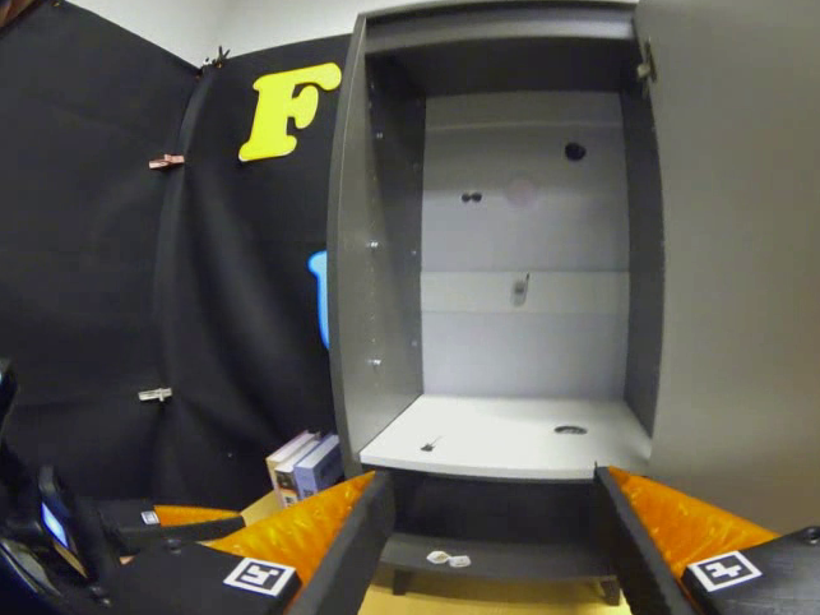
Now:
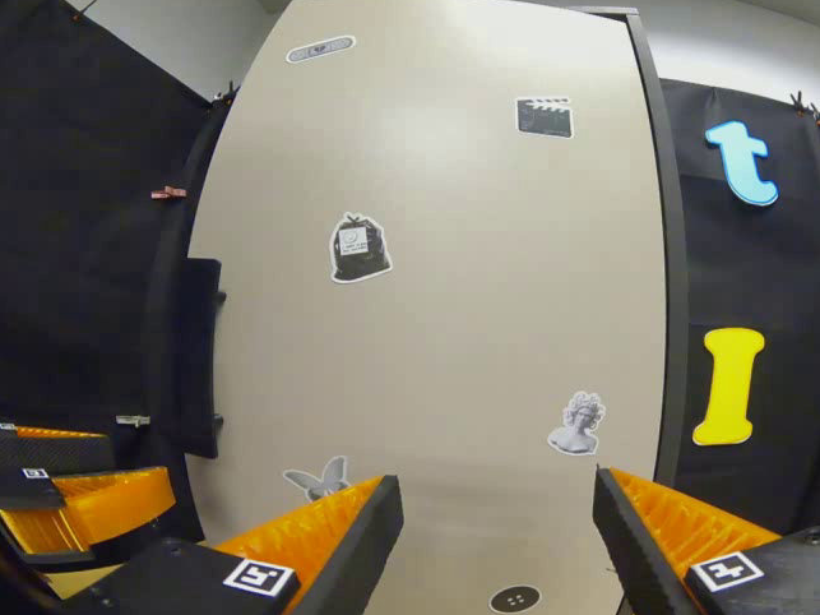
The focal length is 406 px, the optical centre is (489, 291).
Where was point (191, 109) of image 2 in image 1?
[181, 76]
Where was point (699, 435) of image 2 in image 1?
hidden
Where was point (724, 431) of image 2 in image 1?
hidden
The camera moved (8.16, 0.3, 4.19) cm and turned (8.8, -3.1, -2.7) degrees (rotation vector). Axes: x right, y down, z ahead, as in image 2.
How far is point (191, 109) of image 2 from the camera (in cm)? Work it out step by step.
Same point in image 1: (181, 76)
Lens distortion: too large to triangulate
Depth ≈ 90.3 cm
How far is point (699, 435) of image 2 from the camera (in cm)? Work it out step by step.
Same point in image 1: hidden, so can't triangulate
Depth ≈ 74.5 cm
